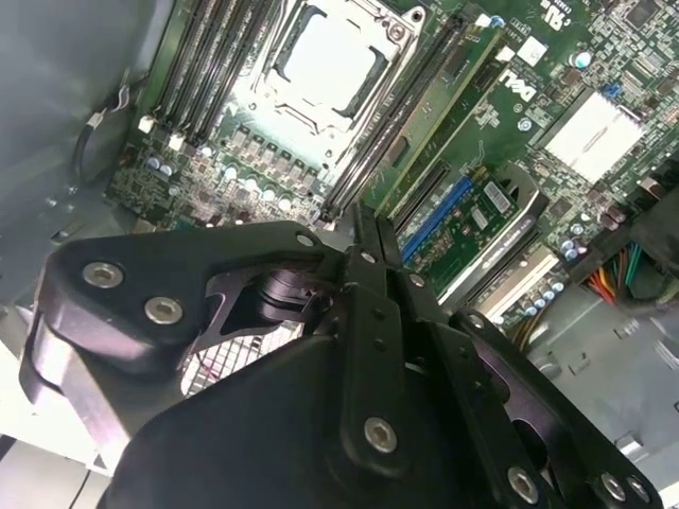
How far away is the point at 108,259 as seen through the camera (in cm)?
7.8

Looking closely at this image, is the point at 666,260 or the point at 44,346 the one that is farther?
the point at 666,260

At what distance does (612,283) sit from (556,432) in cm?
22.1

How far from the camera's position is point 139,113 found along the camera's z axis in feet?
0.878

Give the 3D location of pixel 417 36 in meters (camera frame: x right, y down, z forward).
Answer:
(0.045, -0.122, 0.237)

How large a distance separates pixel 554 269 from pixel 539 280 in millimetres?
15

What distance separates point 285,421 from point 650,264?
0.917 feet

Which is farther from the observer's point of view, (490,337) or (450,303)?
(450,303)

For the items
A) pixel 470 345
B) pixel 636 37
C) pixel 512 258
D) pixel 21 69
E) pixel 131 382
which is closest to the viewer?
pixel 131 382

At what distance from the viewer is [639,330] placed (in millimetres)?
256

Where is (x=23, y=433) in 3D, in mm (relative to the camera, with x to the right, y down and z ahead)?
(-362, 210, 479)

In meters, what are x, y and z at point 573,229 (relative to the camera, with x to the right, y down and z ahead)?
(0.166, -0.015, 0.294)

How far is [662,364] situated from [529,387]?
0.625ft

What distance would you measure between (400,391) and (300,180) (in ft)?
0.741

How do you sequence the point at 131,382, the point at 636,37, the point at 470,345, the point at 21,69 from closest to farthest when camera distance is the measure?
the point at 131,382, the point at 470,345, the point at 21,69, the point at 636,37

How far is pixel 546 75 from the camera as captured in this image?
0.806ft

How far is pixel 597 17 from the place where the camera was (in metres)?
0.230

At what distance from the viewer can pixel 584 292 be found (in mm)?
303

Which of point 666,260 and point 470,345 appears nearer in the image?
point 470,345

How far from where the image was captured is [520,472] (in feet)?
0.226

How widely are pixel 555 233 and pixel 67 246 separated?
30.2cm

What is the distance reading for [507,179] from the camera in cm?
24.3

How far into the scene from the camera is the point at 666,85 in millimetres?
245
